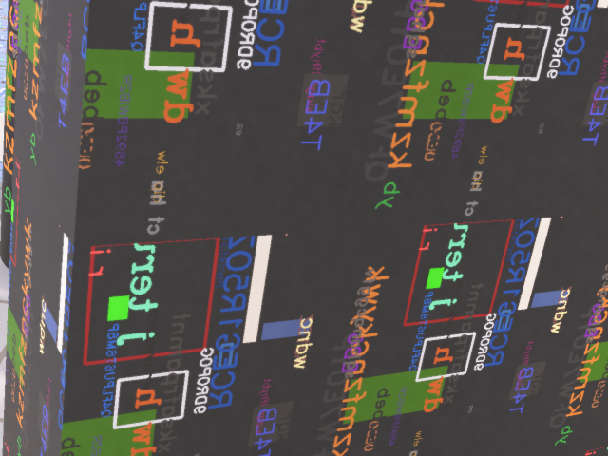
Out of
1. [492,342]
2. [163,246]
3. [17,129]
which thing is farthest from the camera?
[492,342]

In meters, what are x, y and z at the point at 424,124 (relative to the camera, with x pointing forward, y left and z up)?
(0.214, -0.027, 0.023)

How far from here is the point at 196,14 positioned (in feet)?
0.59

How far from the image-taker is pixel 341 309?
0.736 ft

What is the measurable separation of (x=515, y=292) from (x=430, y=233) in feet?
0.12

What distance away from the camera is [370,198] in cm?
21.5

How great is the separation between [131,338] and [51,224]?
2.9cm

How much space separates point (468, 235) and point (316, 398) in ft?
0.18

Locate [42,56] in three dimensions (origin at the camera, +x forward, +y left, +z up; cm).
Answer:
(20.0, 5.4, 3.6)

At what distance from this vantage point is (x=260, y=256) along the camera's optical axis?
8.17 inches

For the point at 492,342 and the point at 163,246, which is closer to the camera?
the point at 163,246

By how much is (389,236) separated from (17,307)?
0.09 m

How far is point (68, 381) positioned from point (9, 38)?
8.65 inches

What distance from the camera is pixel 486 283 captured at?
0.24m

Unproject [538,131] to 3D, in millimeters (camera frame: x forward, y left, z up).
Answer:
(230, -56, 23)

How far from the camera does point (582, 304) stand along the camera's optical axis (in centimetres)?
26.4

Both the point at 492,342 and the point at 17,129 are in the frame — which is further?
the point at 492,342

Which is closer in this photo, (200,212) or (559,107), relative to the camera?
(200,212)

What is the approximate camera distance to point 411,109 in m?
0.21

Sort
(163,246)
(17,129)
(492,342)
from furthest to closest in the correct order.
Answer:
(492,342)
(17,129)
(163,246)

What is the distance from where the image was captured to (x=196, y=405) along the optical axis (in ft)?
0.71

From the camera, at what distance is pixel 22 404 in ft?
0.77

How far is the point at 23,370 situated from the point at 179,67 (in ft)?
0.31
